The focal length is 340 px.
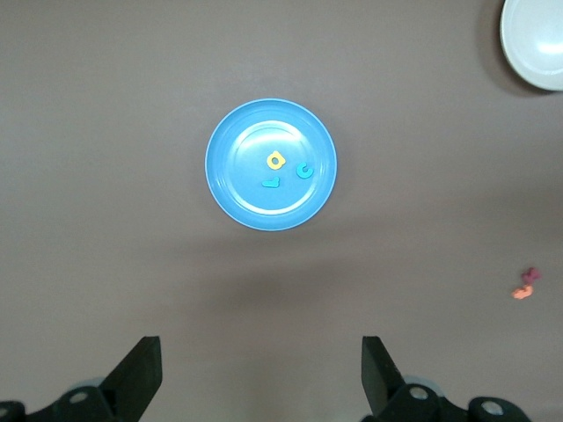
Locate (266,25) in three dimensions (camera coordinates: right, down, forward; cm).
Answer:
(-2.6, -28.2, 50.2)

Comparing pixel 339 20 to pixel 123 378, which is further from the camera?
pixel 339 20

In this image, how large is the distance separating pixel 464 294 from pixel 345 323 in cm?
21.1

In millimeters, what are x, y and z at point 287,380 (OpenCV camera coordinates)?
(5, 291, 597)

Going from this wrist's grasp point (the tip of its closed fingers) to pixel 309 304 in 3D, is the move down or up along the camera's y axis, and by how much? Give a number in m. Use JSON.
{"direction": "down", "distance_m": 0.089}

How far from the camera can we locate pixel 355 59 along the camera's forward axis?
20.27 inches

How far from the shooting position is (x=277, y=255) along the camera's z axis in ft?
1.836

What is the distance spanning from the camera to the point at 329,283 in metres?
0.571

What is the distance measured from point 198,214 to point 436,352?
47.9 centimetres

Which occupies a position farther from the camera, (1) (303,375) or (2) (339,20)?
(1) (303,375)

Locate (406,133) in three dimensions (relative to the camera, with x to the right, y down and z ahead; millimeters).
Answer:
(193, -129, 536)

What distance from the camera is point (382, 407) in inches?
4.59

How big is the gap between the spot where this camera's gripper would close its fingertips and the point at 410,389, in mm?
76

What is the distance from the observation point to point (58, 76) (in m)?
0.503

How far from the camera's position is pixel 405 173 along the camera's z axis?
1.793 ft

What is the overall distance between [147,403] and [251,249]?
424mm

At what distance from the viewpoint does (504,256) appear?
1.889 feet

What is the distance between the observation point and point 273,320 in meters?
0.578

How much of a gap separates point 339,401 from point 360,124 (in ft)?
1.585

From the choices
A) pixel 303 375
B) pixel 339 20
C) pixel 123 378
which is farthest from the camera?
pixel 303 375

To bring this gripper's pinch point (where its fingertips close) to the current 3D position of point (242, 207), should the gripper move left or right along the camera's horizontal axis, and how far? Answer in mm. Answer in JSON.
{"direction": "left", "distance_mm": 55}

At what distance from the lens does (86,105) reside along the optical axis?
0.511 m

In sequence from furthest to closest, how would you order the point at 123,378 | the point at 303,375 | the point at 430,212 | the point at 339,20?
the point at 303,375 > the point at 430,212 > the point at 339,20 > the point at 123,378

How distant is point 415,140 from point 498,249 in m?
0.237

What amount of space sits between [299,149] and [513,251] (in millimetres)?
404

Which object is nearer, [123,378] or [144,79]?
[123,378]

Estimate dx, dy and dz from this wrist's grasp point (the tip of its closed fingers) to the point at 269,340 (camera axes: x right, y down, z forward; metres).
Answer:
(-0.015, 0.154, 0.419)
